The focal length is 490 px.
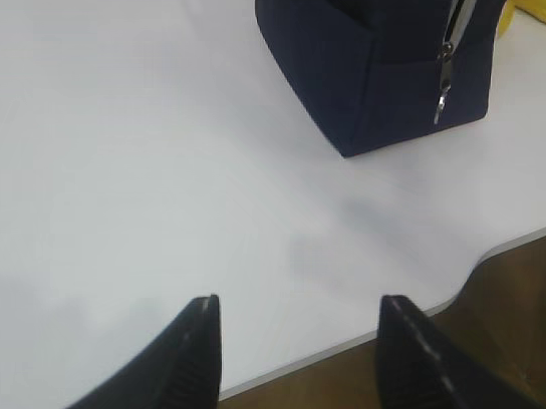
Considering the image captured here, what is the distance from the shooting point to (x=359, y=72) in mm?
351

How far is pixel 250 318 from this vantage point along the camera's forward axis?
340 millimetres

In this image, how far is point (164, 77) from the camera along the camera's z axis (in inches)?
19.37

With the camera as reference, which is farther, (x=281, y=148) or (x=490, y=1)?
(x=281, y=148)

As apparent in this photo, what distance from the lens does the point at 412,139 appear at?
0.429 metres

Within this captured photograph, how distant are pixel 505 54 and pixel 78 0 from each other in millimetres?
471

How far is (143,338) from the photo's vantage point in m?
0.335

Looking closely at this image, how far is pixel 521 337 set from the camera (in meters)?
1.179

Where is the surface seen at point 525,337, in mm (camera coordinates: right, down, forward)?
(607, 320, 1178)

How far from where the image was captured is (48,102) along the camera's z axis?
476 millimetres

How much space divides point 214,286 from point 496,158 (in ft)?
0.844

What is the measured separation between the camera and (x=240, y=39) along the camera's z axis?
524 mm

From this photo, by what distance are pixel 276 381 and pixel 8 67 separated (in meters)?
0.408

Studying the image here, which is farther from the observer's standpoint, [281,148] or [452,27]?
[281,148]

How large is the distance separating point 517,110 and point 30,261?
0.427 meters

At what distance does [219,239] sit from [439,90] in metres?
0.205

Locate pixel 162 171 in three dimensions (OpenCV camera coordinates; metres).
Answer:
(-0.093, -0.028, 0.420)

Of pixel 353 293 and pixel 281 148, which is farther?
pixel 281 148

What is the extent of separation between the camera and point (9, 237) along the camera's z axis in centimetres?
38.7

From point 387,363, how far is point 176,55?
18.25 inches

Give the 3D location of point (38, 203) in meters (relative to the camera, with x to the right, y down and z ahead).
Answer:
(-0.187, 0.000, 0.405)
